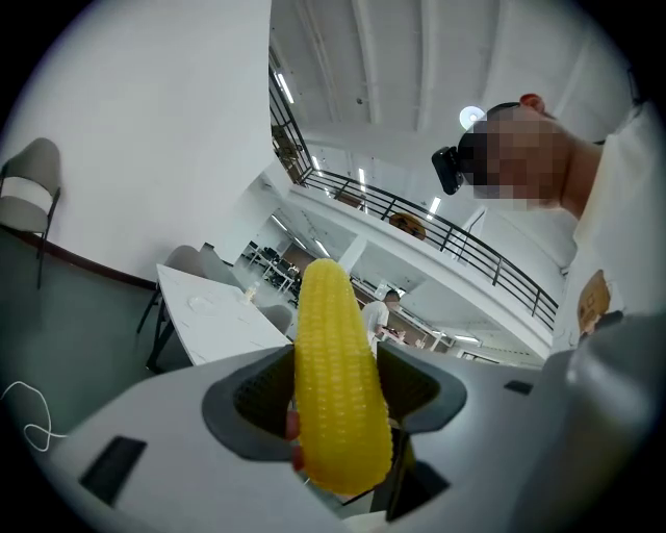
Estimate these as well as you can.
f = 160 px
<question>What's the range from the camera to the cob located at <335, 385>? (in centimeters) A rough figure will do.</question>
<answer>9</answer>
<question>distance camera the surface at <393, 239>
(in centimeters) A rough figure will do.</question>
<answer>275</answer>
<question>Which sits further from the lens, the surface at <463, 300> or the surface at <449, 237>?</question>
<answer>surface at <449, 237></answer>
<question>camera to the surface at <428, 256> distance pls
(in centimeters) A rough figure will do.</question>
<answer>248</answer>
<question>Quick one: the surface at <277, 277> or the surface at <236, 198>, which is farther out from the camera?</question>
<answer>surface at <277, 277></answer>
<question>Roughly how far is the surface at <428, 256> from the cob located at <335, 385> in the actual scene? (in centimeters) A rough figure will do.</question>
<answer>292</answer>
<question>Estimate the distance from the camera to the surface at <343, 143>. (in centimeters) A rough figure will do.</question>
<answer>445</answer>
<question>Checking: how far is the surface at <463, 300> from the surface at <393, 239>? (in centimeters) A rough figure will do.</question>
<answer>168</answer>
